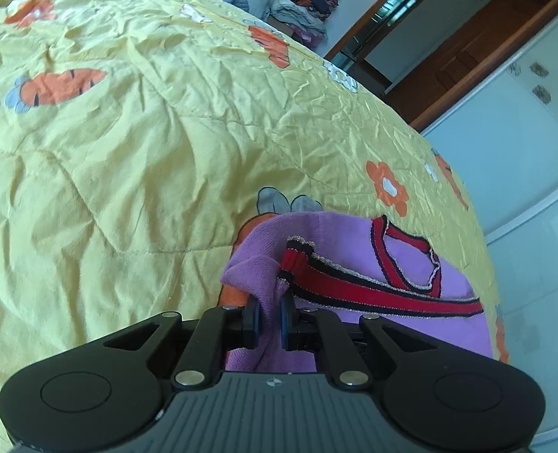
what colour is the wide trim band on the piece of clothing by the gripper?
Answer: red with black edges
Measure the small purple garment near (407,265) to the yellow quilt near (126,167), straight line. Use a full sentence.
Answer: The direct distance between the small purple garment near (407,265) and the yellow quilt near (126,167) works out to 315mm.
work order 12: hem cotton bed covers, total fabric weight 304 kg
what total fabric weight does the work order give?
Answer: the work order gives 304 kg.
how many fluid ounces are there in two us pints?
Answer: two us pints is 32 us fluid ounces.
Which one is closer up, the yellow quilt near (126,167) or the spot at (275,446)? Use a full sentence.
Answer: Out of the yellow quilt near (126,167) and the spot at (275,446), closest to the camera is the spot at (275,446).
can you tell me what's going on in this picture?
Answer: a black two-fingered gripper is at a purple garment with red and black trim, on a yellow floral bed cover.
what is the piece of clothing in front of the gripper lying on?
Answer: it's lying on a pale yellow cloth with a flower pattern.
